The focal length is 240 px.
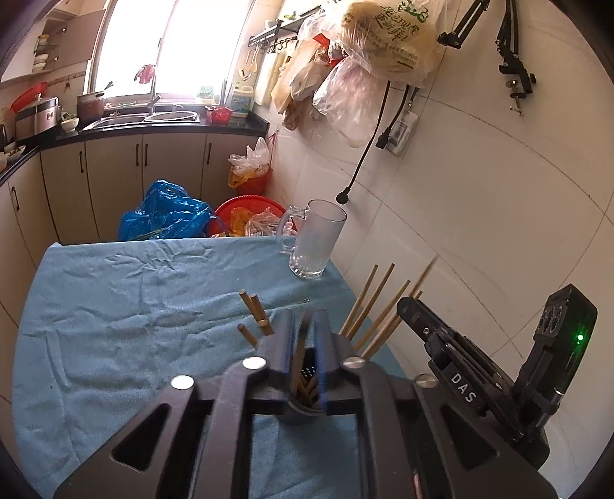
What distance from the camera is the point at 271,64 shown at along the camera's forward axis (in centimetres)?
105.9

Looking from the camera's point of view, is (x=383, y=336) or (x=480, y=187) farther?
(x=480, y=187)

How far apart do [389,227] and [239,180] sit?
2.647 ft

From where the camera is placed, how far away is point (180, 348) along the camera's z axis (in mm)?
295

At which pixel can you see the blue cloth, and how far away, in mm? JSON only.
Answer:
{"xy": [115, 307], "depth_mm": 293}

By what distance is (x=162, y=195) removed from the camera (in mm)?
695

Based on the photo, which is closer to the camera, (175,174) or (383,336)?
(383,336)

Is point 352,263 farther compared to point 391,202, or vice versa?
point 352,263

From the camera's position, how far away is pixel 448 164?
1.306ft

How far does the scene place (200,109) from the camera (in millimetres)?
1265

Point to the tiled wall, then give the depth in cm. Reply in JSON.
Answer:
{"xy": [480, 211], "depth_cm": 35.2}

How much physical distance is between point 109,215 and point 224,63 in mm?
1295

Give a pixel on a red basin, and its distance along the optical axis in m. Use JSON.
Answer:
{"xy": [247, 201], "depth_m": 0.885}

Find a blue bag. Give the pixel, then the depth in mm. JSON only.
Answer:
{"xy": [165, 215], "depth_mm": 691}

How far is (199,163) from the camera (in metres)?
1.158

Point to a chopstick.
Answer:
[298,361]

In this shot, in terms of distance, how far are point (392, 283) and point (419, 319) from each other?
42.0cm

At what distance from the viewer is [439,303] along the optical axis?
1.460 ft

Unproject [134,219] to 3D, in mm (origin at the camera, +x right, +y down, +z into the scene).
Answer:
(-542, -116, 604)

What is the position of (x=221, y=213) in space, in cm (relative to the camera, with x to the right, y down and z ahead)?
(-30.9, -15.9, 82.8)

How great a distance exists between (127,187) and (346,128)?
3.946 ft

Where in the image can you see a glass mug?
(317, 240)

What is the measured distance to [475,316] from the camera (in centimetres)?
36.8
